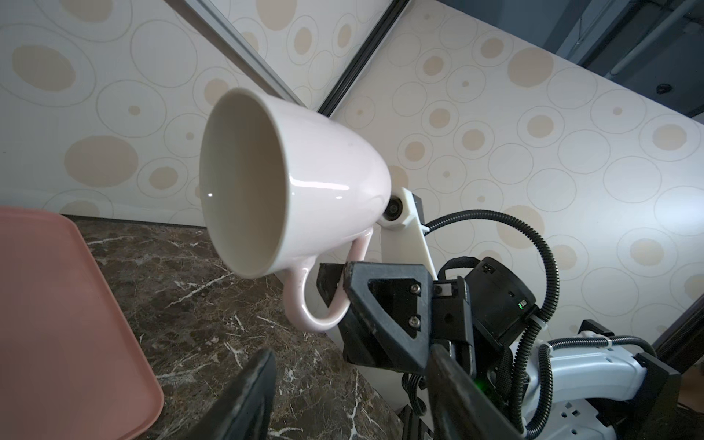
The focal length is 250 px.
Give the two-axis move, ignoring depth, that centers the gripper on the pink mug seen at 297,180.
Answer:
Left 1.9 centimeters / up 5.8 centimeters
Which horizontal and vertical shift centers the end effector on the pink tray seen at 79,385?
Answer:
Left 29.9 centimeters / down 19.0 centimeters
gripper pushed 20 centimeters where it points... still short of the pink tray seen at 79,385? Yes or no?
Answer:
No
